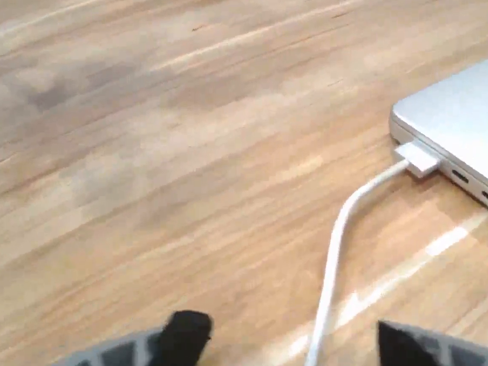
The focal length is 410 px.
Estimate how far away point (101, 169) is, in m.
0.189
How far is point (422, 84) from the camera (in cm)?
22.5
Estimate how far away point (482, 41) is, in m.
0.259
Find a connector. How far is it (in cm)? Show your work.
Position in the image: (422, 160)
Edges: (400, 145), (433, 171)
Size in the image = sqrt((433 - 400)**2 + (171 - 145)**2) = 42 px
Physical size ~ 1.8 cm
Distance = focal length * physical size / size in the image = 410 * 1.8 / 42 = 17.6 cm
